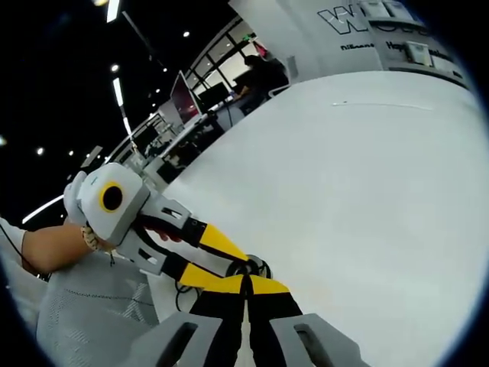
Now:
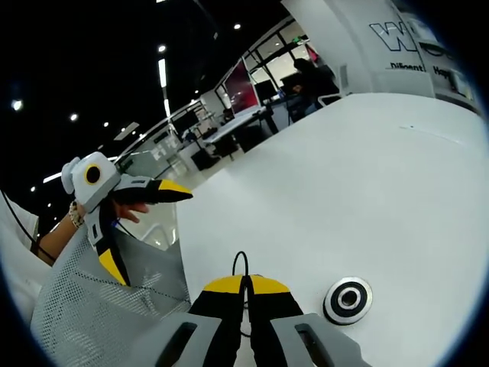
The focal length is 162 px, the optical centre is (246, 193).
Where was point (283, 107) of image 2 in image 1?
[235, 107]
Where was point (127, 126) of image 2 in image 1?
[91, 151]
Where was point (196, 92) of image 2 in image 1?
[153, 105]
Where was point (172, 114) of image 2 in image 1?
[133, 131]
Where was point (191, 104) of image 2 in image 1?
[150, 118]
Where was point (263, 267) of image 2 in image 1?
[197, 255]
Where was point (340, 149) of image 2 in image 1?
[268, 140]
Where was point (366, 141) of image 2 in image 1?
[294, 126]
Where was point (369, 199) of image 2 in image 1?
[284, 180]
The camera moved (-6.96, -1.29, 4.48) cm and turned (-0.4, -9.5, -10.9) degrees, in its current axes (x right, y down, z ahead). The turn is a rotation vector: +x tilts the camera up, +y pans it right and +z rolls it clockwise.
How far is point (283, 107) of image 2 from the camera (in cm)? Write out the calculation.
Same point in image 1: (235, 107)
Lens distortion: too large to triangulate
Depth by eye ≈ 167.6 cm
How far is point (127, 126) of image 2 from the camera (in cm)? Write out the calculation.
Same point in image 1: (91, 151)
Lens distortion: too large to triangulate
Depth by eye ≈ 305.8 cm
